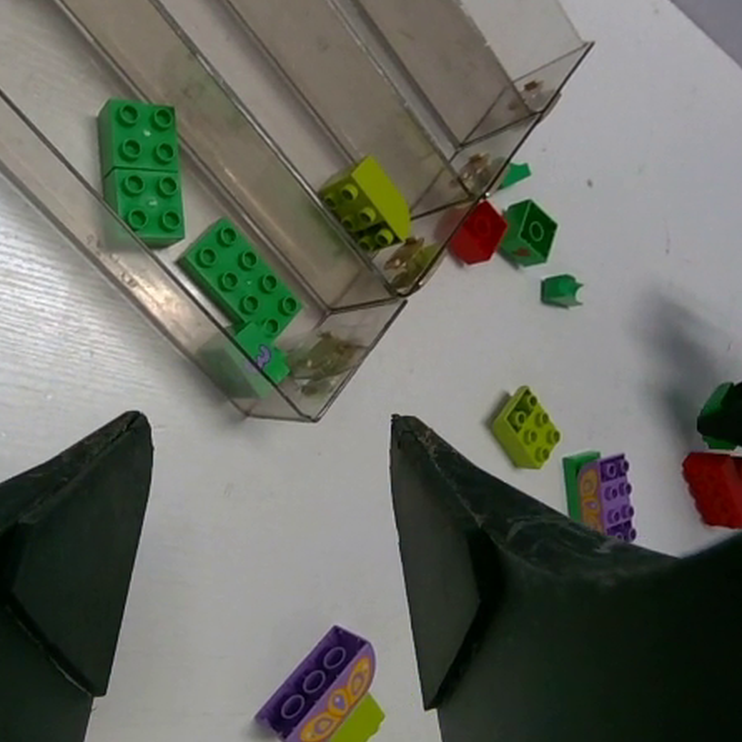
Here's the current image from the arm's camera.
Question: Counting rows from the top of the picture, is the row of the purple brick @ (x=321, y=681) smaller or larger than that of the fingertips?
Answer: Larger

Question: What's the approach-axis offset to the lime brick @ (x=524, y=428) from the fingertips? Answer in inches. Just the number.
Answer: 5.9

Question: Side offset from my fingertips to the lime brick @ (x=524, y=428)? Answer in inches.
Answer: right by 6.1

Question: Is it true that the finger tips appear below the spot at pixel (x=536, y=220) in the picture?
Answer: Yes

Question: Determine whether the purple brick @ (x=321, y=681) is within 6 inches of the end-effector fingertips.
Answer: No

